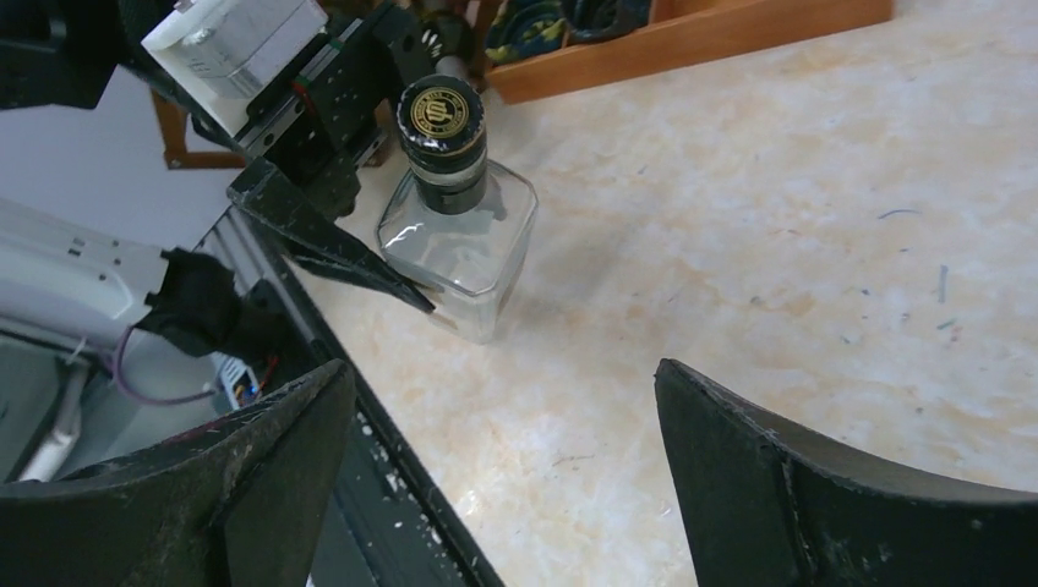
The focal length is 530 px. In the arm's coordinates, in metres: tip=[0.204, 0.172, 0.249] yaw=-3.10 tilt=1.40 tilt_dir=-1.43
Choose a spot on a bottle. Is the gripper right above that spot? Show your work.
Bottle: at (455, 223)
Spot straight below the gripper: (689, 492)
Error right in the picture ≈ -0.050 m
Error up in the picture ≈ 0.095 m
Picture right, in the arm's axes = (cos(yaw), sin(yaw)) = (cos(-3.10), sin(-3.10)) = (-0.999, -0.042)
Picture up, in the arm's axes = (-sin(yaw), cos(yaw)) = (0.042, -0.999)
Move = error right × picture right + error up × picture up = -0.050 × (-0.999, -0.042) + 0.095 × (0.042, -0.999) = (0.054, -0.093) m
Goal = tip + move = (0.204, 0.172) + (0.054, -0.093) = (0.258, 0.079) m
Distance to move = √(0.054² + (-0.093)²) = 0.108 m
Lined up (within 0.02 m)? 0.108 ≥ 0.02, so no
